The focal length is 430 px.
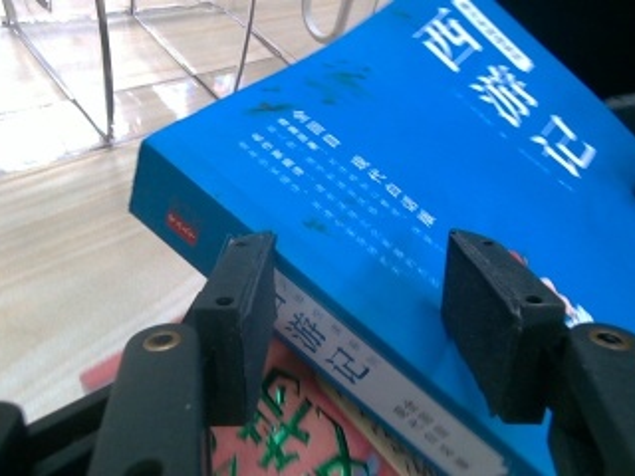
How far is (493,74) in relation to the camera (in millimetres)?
182

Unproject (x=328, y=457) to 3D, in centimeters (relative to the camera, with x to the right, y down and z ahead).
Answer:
(0.3, 6.2, 12.1)

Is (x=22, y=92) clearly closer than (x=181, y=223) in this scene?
No

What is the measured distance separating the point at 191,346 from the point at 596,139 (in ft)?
0.640

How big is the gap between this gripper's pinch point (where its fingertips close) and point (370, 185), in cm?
2.5

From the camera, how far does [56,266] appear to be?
0.187 meters

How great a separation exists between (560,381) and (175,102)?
10.42 inches

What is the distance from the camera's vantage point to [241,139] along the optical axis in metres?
0.112

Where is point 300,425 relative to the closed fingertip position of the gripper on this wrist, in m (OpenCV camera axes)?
(-0.015, 0.047, 0.010)

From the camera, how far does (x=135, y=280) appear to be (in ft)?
0.638

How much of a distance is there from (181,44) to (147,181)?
0.810ft

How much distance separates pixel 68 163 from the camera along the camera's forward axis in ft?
0.719

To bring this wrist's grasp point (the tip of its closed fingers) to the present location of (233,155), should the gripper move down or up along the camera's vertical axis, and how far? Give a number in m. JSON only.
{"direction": "up", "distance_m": 0.028}

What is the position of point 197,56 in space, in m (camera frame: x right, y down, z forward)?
(-0.086, -0.130, 0.308)

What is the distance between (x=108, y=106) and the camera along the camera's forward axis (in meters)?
0.206

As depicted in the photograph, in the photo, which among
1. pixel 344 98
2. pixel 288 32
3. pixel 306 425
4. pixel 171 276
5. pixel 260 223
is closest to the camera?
pixel 260 223

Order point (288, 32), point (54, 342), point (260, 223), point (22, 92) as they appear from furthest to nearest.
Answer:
point (288, 32) → point (22, 92) → point (54, 342) → point (260, 223)

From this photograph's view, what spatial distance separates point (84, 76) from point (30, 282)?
0.144m

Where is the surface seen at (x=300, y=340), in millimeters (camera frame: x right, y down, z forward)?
(-4, 24, 102)

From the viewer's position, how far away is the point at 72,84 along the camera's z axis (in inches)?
9.96

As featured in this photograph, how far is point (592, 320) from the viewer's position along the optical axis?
0.406 ft

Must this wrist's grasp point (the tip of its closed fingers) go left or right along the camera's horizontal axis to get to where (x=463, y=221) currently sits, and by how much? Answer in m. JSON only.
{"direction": "right", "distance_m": 0.034}

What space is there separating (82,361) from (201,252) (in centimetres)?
9.8

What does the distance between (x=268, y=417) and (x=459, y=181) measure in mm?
95

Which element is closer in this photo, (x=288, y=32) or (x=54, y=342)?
(x=54, y=342)

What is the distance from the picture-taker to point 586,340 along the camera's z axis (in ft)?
0.206
